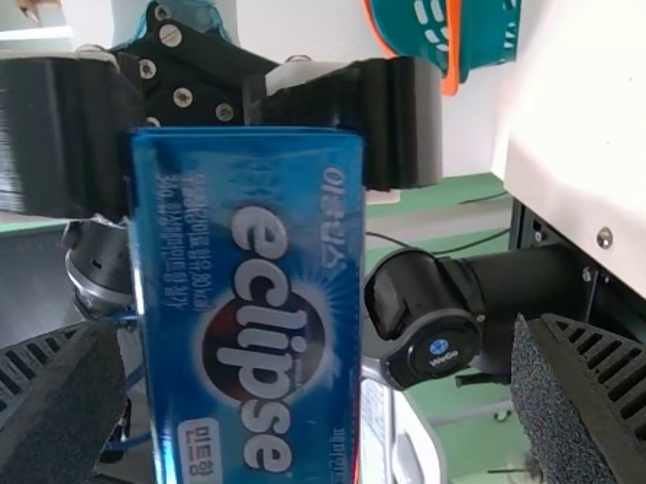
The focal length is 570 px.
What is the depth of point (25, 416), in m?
0.081
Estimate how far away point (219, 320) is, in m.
0.089
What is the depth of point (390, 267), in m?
0.443
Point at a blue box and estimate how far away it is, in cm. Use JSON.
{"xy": [246, 232], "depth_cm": 8.6}
